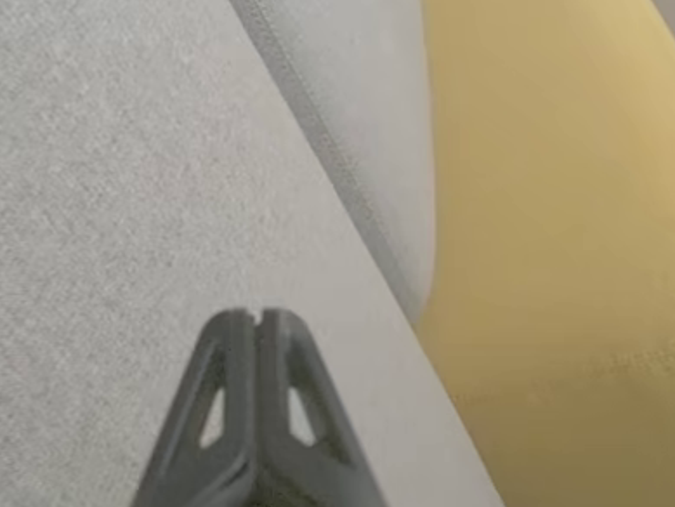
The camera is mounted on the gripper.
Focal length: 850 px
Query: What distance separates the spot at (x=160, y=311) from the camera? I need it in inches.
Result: 10.2 in.
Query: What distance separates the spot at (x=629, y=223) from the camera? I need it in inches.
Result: 35.1 in.
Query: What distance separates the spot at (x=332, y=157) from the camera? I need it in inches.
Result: 27.6 in.
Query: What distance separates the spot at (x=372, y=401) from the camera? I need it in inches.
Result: 15.9 in.
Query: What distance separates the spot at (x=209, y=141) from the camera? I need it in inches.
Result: 13.0 in.
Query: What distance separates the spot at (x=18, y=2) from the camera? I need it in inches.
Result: 9.4 in.
